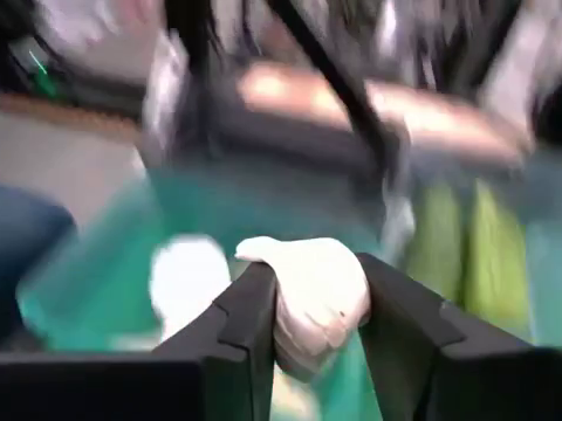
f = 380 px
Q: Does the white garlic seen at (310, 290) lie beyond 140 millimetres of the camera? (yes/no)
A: No
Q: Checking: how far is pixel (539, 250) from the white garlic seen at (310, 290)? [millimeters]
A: Approx. 306 millimetres
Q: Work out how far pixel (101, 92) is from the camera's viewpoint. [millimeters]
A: Approx. 456 millimetres
